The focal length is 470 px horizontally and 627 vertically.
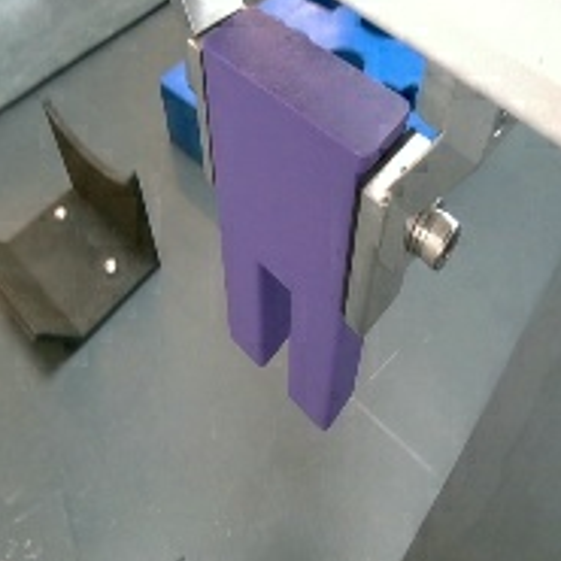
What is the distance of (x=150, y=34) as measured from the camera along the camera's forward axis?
58.7cm

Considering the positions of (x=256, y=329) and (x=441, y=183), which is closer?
(x=441, y=183)

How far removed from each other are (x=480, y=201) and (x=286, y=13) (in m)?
0.240

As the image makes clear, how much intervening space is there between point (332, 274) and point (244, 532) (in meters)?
0.194

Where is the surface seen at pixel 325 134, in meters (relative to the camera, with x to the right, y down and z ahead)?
(0.010, -0.025, 0.110)

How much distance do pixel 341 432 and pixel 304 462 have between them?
0.029 meters

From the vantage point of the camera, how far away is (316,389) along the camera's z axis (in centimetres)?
16.9

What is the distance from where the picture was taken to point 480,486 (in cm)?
26.1

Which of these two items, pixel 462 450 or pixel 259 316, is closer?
pixel 259 316

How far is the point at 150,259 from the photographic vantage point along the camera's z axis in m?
0.386

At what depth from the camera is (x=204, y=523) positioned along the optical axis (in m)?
0.286

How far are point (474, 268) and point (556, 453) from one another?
0.513 ft

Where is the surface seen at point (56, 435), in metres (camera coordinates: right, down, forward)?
(-0.156, 0.080, 0.320)

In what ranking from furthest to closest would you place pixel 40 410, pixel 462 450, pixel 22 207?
1. pixel 22 207
2. pixel 40 410
3. pixel 462 450

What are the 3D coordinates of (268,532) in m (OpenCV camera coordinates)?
(-0.007, 0.115, 0.282)

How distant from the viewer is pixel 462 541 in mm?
243

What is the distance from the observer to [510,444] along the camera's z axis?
27.0 centimetres

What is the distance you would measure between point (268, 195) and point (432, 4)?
69 millimetres

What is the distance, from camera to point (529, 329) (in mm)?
343

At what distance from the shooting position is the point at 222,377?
33.8 cm

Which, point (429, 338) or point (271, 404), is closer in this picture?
point (271, 404)

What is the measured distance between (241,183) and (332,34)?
14.41 inches

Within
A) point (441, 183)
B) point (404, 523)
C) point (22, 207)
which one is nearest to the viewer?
point (441, 183)
